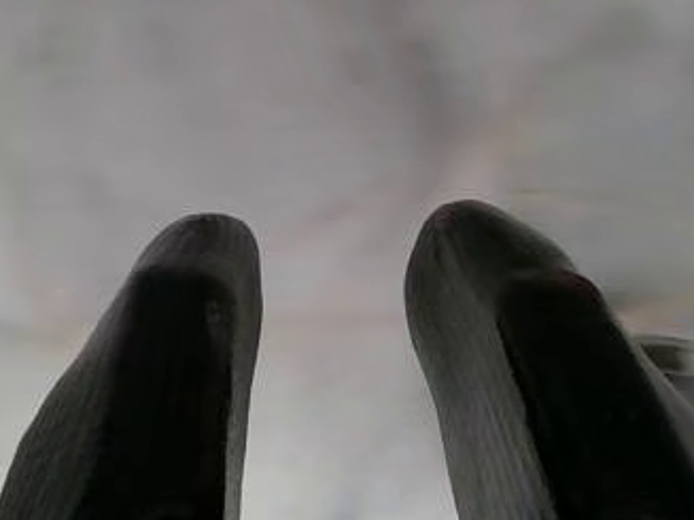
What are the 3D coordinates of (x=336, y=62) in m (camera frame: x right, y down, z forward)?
(-0.010, -0.176, 0.767)

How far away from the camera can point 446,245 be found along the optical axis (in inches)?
3.53

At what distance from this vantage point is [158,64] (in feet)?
2.52

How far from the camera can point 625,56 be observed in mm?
782

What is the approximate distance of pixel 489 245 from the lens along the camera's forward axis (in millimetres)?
84

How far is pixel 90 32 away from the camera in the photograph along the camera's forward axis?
30.19 inches

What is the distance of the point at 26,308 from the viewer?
77.6 cm

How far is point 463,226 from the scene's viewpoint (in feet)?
0.30

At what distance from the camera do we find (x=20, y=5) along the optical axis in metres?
0.77

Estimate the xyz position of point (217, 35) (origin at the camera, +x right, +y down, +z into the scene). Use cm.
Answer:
(-11.7, -20.3, 76.8)

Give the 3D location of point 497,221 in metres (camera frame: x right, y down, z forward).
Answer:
(0.015, -0.004, 0.091)

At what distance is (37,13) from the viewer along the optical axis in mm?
766
